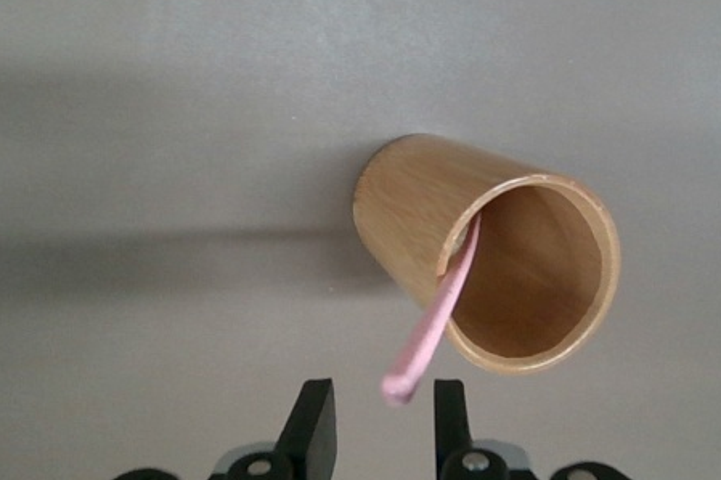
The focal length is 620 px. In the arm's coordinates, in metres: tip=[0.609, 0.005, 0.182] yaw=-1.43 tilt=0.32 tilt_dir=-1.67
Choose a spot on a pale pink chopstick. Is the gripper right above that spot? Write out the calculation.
Pale pink chopstick: pixel (400, 381)
Spot straight below the gripper: (379, 404)
Gap right in the picture ≈ 0.006 m
Gap up in the picture ≈ 0.006 m
Picture right, in the arm's axes = (cos(yaw), sin(yaw)) = (cos(-1.43), sin(-1.43)) = (0.140, -0.990)
Picture up, in the arm's axes = (-sin(yaw), cos(yaw)) = (0.990, 0.140)
Move = gap right × picture right + gap up × picture up = 0.006 × (0.140, -0.990) + 0.006 × (0.990, 0.140) = (0.007, -0.005) m
Goal = tip + move = (0.609, 0.005) + (0.007, -0.005) = (0.616, 0.000) m
Distance to move = √(0.007² + (-0.005)²) = 0.009 m
Lined up (within 0.02 m)? 0.009 < 0.02, so yes
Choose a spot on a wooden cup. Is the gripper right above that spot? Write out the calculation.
Wooden cup: pixel (540, 288)
Spot straight below the gripper: (379, 404)
Gap right in the picture ≈ 0.098 m
Gap up in the picture ≈ -0.010 m, after correcting for the viewing angle (in raw pixels, the point is above the landing spot)
Picture right, in the arm's axes = (cos(yaw), sin(yaw)) = (cos(-1.43), sin(-1.43)) = (0.140, -0.990)
Picture up, in the arm's axes = (-sin(yaw), cos(yaw)) = (0.990, 0.140)
Move = gap right × picture right + gap up × picture up = 0.098 × (0.140, -0.990) + (-0.010) × (0.990, 0.140) = (0.004, -0.098) m
Goal = tip + move = (0.609, 0.005) + (0.004, -0.098) = (0.613, -0.093) m
Distance to move = √(0.004² + (-0.098)²) = 0.098 m
Lined up (within 0.02 m)? 0.098 ≥ 0.02, so no
